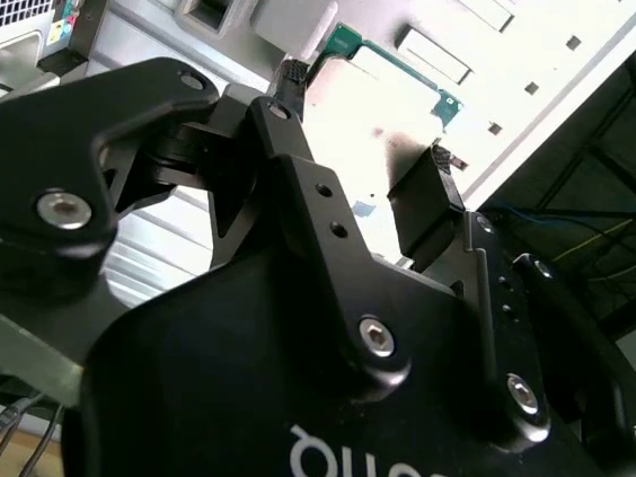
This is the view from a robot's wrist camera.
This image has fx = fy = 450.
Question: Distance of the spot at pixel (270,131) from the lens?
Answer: About 10 centimetres

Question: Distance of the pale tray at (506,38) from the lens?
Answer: About 31 centimetres

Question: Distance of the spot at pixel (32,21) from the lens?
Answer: About 25 centimetres

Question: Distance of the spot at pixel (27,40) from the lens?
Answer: About 25 centimetres

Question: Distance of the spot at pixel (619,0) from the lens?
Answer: About 30 centimetres

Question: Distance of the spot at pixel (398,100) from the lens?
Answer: About 14 centimetres

